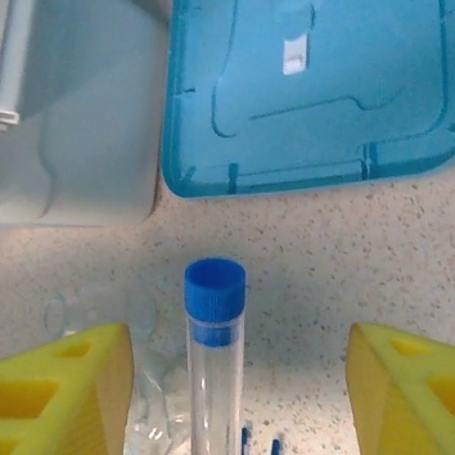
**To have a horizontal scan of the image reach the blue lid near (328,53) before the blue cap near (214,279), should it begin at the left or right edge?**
Right.

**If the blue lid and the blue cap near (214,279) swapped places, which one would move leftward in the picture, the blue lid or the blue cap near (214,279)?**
The blue lid.

